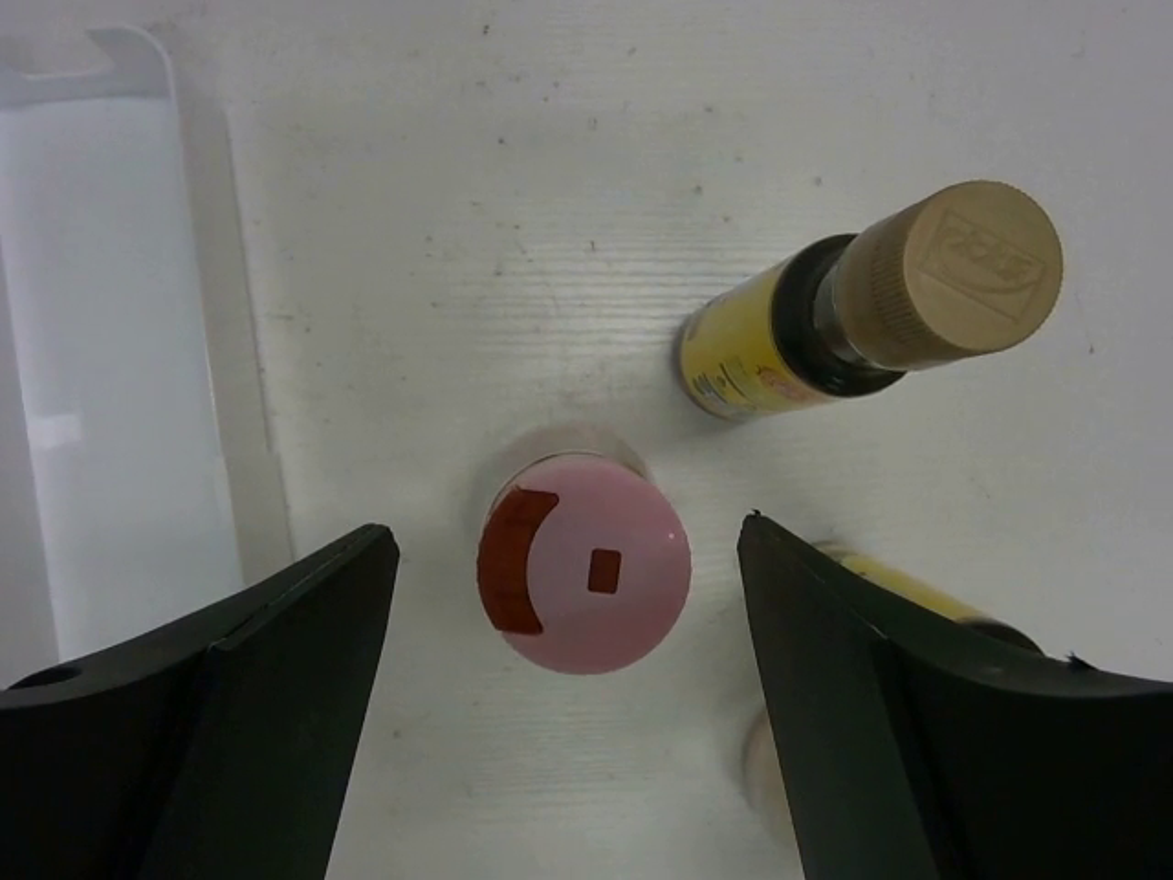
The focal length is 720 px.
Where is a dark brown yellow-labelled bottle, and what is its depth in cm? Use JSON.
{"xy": [880, 303], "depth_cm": 12.1}
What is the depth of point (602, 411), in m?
0.261
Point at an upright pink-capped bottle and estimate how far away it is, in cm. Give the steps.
Location: (585, 565)
Endpoints: (477, 562), (690, 562)
Apparent size = 690 - 477 = 213 px
True size: about 4.6 cm
Distance = focal length * true size / apparent size = 720 * 4.6 / 213 = 15.5 cm
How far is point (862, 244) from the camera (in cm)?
13.0
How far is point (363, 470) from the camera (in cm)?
25.5
